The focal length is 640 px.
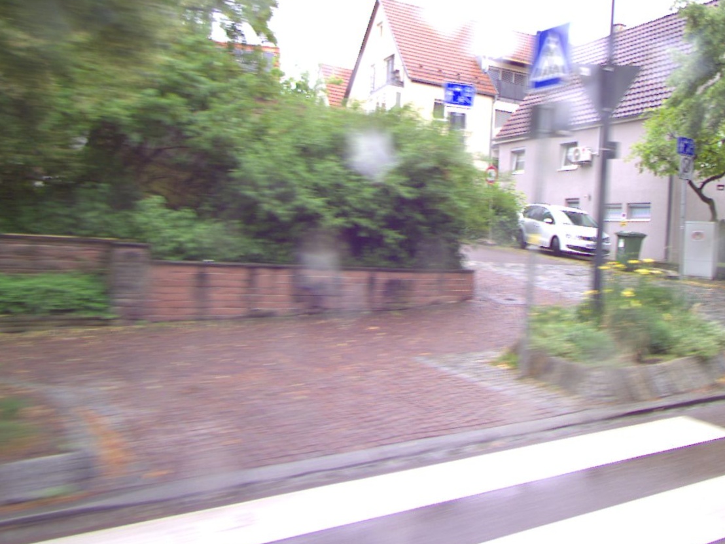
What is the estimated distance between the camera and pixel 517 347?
684cm

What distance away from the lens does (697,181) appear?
19038 mm

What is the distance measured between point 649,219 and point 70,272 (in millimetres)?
19221

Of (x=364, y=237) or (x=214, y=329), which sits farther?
(x=364, y=237)

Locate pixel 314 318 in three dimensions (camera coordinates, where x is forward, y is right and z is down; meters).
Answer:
(9.36, -0.69, 0.63)

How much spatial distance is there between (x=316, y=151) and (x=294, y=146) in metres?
0.36

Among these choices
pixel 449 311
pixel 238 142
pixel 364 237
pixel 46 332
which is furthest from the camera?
pixel 364 237

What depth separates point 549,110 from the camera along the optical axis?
6.10m

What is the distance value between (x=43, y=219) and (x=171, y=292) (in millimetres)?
2183

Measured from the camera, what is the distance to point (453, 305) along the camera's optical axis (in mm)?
10562

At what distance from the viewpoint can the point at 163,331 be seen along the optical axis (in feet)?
27.5

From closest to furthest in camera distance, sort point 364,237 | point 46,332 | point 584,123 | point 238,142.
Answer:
point 46,332 → point 238,142 → point 364,237 → point 584,123

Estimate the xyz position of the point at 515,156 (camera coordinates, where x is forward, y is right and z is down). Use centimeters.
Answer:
(2944, 712, -516)

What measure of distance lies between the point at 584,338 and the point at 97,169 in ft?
24.3

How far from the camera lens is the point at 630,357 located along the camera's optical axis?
6.16 m

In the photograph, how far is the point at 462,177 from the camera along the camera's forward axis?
11332mm

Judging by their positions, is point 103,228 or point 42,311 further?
point 103,228

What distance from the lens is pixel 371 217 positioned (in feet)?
32.6

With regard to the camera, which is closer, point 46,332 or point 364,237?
point 46,332

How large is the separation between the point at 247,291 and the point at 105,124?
11.8ft

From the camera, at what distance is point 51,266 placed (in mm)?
8837

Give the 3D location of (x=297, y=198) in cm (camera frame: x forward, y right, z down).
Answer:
(924, -93, -102)

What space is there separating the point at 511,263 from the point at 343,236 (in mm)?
6407
